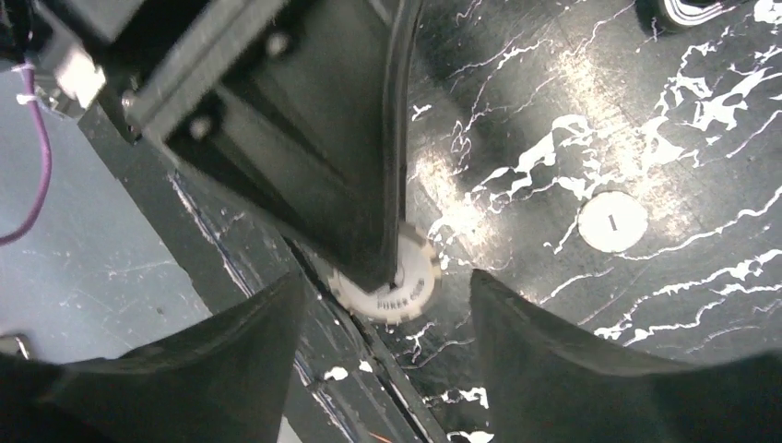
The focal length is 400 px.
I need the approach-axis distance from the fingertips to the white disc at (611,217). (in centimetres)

8.4 centimetres

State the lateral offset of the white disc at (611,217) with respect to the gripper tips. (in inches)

Right 5.7 inches

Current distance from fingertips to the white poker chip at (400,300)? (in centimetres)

1.1 centimetres

